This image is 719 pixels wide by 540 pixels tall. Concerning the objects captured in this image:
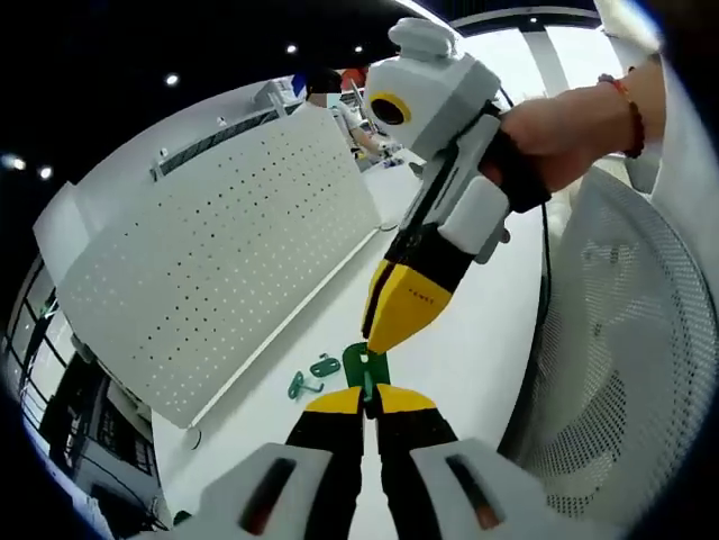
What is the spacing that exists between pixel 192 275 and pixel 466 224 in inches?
15.93

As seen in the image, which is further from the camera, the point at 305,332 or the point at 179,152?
the point at 179,152

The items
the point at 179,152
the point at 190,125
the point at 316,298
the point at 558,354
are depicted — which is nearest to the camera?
the point at 558,354

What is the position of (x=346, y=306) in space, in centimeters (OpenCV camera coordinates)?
(-3.3, 5.7, 43.0)

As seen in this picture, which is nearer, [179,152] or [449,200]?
[449,200]

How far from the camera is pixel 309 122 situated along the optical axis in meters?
0.456

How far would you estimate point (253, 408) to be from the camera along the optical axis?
30.9 centimetres

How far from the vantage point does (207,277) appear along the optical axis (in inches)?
13.58

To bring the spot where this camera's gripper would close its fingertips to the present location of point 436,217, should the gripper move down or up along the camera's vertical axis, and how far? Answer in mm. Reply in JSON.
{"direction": "up", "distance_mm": 75}

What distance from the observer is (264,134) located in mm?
385

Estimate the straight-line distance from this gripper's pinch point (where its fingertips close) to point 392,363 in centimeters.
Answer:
18.1

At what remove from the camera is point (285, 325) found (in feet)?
1.518

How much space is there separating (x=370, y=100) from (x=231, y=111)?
3372 mm

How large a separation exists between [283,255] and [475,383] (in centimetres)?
39.8

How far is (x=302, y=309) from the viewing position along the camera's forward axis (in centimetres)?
48.5

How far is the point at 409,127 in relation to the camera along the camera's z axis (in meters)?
0.122

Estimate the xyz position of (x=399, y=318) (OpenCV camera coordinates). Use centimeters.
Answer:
(1.7, 2.1, 11.2)

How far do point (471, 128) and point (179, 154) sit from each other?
2480 millimetres

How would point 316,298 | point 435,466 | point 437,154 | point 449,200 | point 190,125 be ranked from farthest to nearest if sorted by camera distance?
point 190,125 → point 316,298 → point 437,154 → point 449,200 → point 435,466

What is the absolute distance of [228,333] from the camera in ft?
1.235

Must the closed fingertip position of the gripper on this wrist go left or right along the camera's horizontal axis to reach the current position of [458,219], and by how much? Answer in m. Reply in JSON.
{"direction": "right", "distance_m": 0.042}

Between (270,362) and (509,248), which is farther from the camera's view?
(270,362)

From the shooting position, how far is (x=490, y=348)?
0.243 meters

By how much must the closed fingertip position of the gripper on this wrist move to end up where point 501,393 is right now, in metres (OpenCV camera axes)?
(0.145, 0.072, 0.070)

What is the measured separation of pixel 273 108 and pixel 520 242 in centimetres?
284.5

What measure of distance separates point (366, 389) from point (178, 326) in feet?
1.213

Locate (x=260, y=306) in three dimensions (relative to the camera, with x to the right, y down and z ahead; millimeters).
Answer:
(-201, 60, 423)
